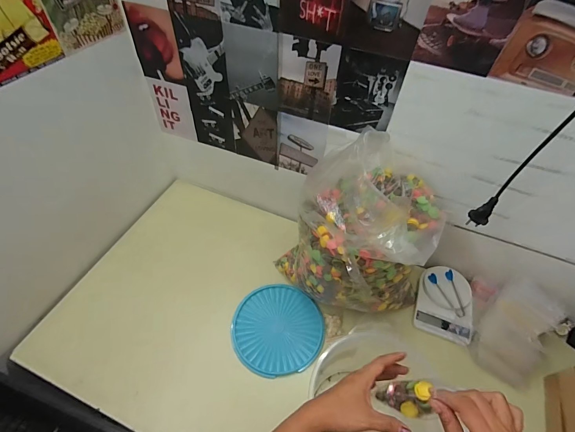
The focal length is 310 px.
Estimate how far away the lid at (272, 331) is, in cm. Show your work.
Edges: (230, 331), (325, 331)
Physical size ≈ 21.9 cm
Size in pixels = 325 - 230 = 95 px
Depth = focal length · physical size / size in pixels = 310 · 21.9 / 95 = 71.5 cm
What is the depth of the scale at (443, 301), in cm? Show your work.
Edges: (444, 266), (444, 338)
Physical size ≈ 17.6 cm
Size in pixels = 338 - 266 = 72 px
Depth = focal length · physical size / size in pixels = 310 · 17.6 / 72 = 75.8 cm
